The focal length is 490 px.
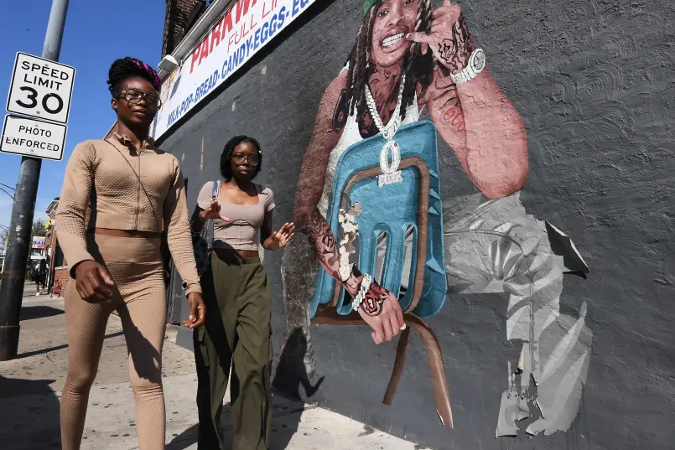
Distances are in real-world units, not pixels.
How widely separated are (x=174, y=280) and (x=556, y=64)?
6617 millimetres

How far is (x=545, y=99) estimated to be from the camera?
2.41 meters

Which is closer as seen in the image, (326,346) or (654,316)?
(654,316)

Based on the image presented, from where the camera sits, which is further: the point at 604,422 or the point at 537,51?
the point at 537,51

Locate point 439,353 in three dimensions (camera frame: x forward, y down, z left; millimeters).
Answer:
(2861, 738, -591)

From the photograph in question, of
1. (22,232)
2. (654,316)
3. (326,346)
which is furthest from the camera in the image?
(22,232)

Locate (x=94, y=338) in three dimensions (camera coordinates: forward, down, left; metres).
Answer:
(2.24, 0.51, 1.09)

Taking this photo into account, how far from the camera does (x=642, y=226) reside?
203 cm

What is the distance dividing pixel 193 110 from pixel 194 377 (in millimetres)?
4578

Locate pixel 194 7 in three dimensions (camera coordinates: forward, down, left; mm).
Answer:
(11057, -4990, 3280)

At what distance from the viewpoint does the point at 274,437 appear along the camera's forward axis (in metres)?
3.17

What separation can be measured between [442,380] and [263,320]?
3.50 feet

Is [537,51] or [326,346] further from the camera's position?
[326,346]

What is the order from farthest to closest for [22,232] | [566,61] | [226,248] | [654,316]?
[22,232] > [226,248] > [566,61] > [654,316]

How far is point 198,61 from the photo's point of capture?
7841 millimetres

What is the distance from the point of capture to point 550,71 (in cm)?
241

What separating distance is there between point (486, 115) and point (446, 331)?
4.08 feet

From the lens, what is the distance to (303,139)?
4.40 m

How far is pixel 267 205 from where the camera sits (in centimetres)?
307

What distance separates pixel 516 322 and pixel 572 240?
0.50 metres

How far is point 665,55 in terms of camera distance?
1984 mm

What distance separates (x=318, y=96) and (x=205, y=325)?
89.5 inches

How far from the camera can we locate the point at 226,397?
403 centimetres
